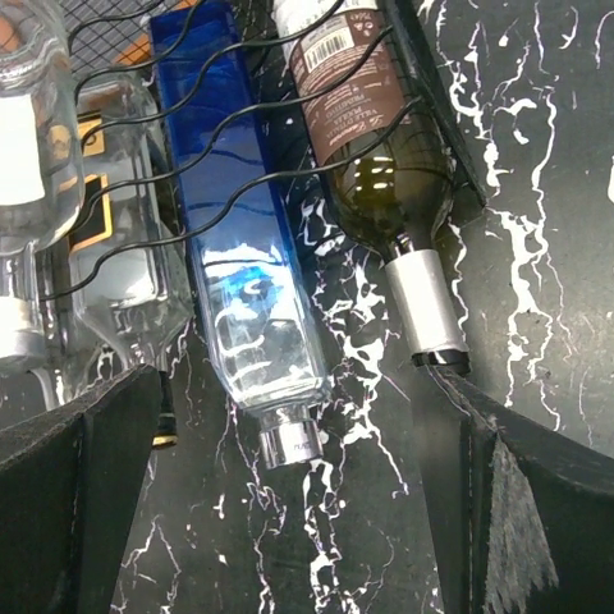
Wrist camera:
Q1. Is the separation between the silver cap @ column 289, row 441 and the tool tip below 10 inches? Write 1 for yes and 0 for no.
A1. 1

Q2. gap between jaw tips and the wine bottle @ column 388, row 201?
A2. 17.1 centimetres

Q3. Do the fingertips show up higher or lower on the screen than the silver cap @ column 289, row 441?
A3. higher

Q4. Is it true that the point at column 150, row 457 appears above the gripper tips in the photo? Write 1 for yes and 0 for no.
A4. 0

